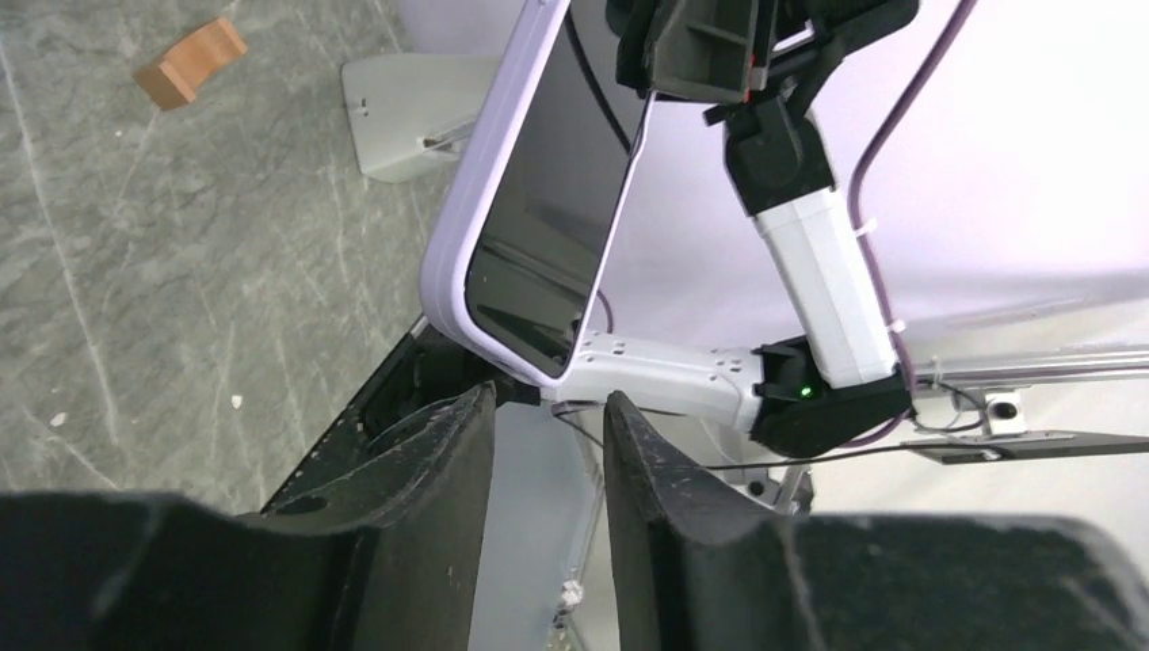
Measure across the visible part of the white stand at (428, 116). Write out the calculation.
Physical span ≈ 10.5 cm
Edges: (418, 53), (437, 168)
Span in the image = √((437 - 418)² + (168 - 53)²) = 117 px
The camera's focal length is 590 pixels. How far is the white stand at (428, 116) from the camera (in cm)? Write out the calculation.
Distance = focal length × physical span / span in the image = 590 × 10.5 / 117 = 52.9 cm
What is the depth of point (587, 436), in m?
1.06
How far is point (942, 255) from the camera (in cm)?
76.6
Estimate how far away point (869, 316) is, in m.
0.42
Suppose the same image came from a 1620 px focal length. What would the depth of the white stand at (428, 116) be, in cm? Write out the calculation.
Distance = focal length × physical span / span in the image = 1620 × 10.5 / 117 = 145.4 cm
